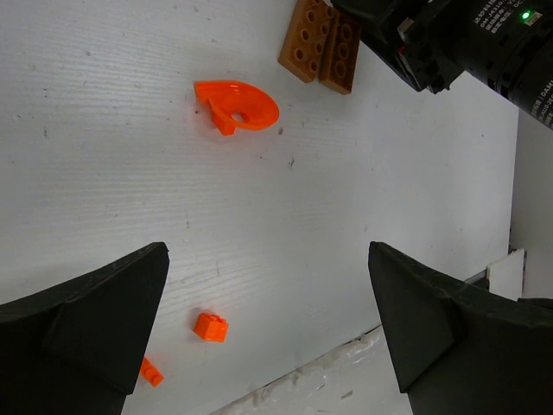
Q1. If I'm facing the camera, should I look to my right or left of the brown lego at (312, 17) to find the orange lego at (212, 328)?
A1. right

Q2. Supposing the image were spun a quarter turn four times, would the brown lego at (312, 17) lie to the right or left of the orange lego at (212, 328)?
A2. right

